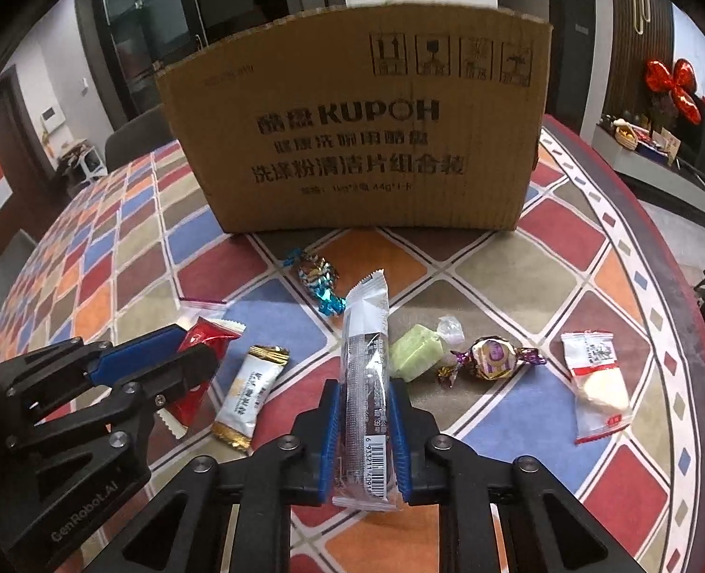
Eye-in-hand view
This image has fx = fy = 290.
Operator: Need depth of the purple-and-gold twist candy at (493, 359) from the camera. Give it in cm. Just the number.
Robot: 12.1
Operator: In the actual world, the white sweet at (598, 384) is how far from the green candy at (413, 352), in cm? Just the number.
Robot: 10.4
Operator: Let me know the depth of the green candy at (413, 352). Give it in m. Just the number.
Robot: 0.125
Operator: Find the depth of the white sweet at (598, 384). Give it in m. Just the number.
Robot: 0.104
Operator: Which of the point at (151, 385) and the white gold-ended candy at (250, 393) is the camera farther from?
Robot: white gold-ended candy at (250, 393)
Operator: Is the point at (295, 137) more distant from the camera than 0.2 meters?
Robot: No
